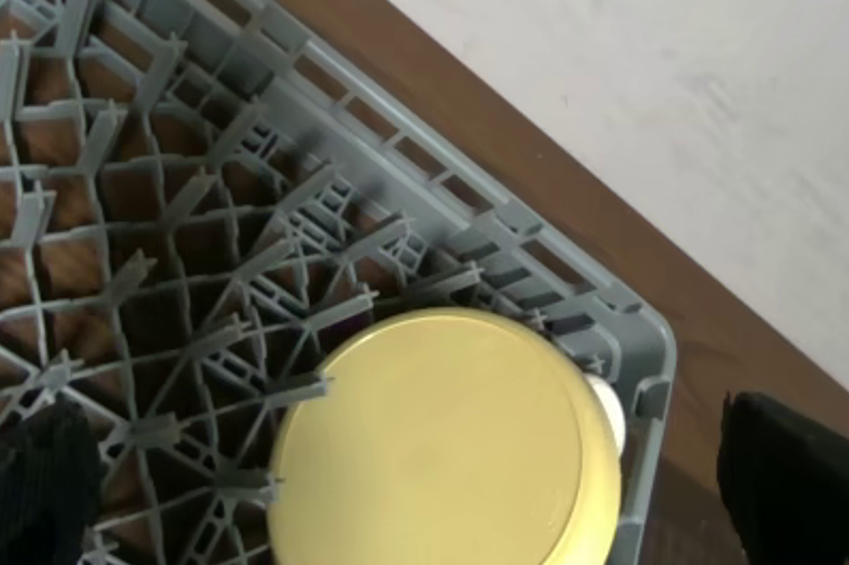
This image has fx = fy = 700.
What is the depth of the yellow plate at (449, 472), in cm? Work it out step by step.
Actual size: about 17.0 cm
Edges: (278, 440), (611, 440)
Apparent size = 611 - 278 = 333 px
Distance from the camera = focal length * actual size / apparent size = 700 * 17.0 / 333 = 35.7 cm
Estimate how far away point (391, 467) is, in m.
0.342
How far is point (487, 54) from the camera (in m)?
0.588
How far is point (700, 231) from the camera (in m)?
0.648
